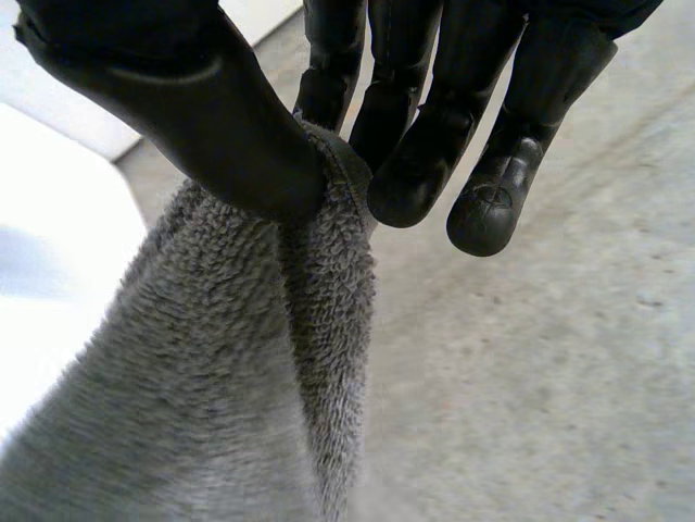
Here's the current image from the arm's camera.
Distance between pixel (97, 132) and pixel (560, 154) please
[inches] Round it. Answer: approximately 31 inches
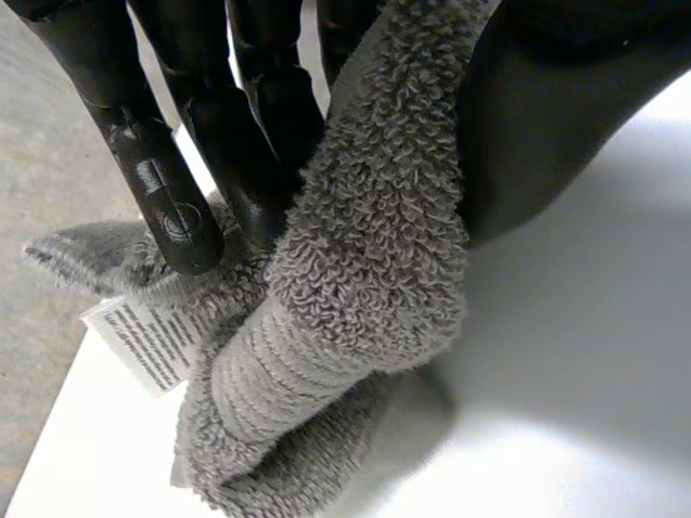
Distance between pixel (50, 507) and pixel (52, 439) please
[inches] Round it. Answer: approximately 4 inches
